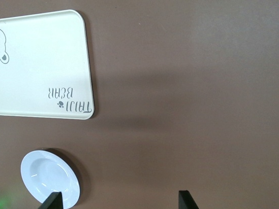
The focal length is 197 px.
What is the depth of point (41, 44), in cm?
50.5
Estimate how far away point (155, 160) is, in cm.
51.8
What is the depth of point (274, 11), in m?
0.347
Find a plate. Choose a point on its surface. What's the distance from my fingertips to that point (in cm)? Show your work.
Where the fingertips would meet: at (121, 194), depth ~ 16.4 cm
Plate: at (50, 178), depth ~ 64.4 cm
Forward = object depth - fingertip depth = 64.4 - 16.4 = 48.0 cm
Right of the fingertips ~ -26.5 cm
Down from the fingertips ~ 12.6 cm
Distance = sqrt(forward**2 + right**2 + down**2) = sqrt(48.0**2 + (-26.5)**2 + 12.6**2) = 56.3 cm
